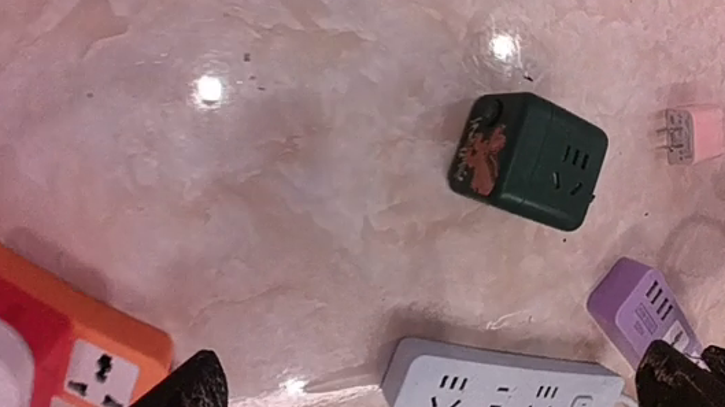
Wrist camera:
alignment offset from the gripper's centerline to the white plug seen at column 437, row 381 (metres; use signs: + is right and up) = 0.01, -0.14
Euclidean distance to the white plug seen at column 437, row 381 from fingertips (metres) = 0.17
